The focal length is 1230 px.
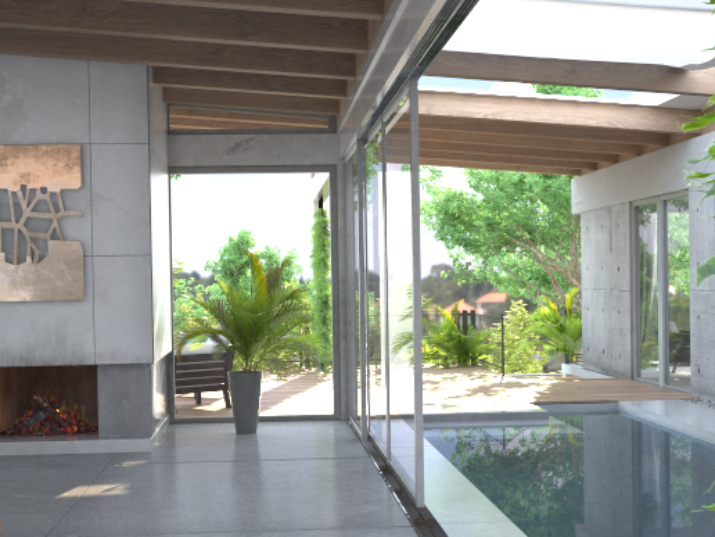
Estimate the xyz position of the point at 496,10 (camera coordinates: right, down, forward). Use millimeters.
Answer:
(1103, -2041, 9839)

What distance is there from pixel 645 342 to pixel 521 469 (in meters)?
7.49

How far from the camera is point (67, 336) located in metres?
10.6

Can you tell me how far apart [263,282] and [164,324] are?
3.43 ft

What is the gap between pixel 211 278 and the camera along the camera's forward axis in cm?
1285

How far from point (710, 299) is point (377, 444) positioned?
17.7ft

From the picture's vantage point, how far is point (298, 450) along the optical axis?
34.8ft

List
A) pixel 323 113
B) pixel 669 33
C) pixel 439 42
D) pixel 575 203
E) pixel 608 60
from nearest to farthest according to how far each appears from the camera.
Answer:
1. pixel 439 42
2. pixel 669 33
3. pixel 608 60
4. pixel 323 113
5. pixel 575 203

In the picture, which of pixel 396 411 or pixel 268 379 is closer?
pixel 396 411

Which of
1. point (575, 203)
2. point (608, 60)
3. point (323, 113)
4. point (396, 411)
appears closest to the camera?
point (396, 411)

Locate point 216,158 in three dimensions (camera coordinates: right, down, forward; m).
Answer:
(-1.46, -1.14, 12.80)

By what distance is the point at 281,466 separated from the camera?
9.65m

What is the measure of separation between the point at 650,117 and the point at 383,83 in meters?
7.16

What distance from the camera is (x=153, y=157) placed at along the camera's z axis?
1100 centimetres

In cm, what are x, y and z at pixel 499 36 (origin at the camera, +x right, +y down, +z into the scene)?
(118, -193, 1033)

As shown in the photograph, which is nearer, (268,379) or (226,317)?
(226,317)

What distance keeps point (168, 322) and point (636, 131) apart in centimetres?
680

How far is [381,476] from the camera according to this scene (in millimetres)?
9172

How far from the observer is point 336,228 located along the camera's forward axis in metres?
12.9

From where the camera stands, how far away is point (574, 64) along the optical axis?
38.7 ft

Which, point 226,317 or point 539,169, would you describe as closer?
point 226,317

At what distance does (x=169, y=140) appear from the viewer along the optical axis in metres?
12.8

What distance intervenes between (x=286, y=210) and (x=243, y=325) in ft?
5.21
